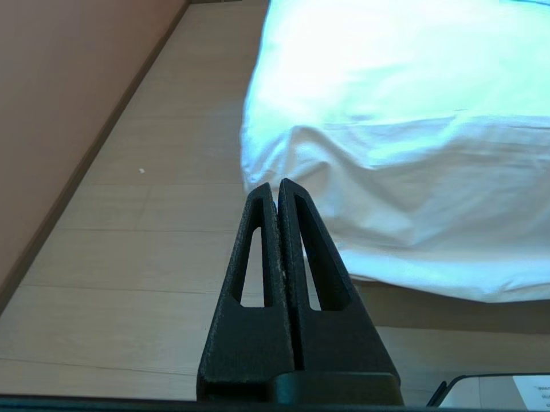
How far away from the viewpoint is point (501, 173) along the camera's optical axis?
1.467 ft

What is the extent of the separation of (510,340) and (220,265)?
2.098 ft

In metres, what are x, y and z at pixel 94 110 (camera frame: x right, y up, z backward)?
(-0.643, 0.340, -1.284)

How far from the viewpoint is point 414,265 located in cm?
54.3

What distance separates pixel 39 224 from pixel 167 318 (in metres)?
0.501

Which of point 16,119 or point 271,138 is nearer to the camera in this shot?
point 271,138

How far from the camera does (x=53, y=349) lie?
80.8 cm

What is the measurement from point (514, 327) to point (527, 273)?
1.132ft

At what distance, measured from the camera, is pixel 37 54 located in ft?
3.299

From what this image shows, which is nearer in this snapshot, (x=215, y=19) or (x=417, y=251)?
(x=417, y=251)

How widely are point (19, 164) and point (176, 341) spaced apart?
632 mm

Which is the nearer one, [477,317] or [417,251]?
[417,251]

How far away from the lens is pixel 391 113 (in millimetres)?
443

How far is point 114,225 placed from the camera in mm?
1054

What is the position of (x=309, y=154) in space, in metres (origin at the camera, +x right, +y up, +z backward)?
(0.040, 0.061, -0.455)

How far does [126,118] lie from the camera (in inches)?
56.00

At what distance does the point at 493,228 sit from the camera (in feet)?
1.631

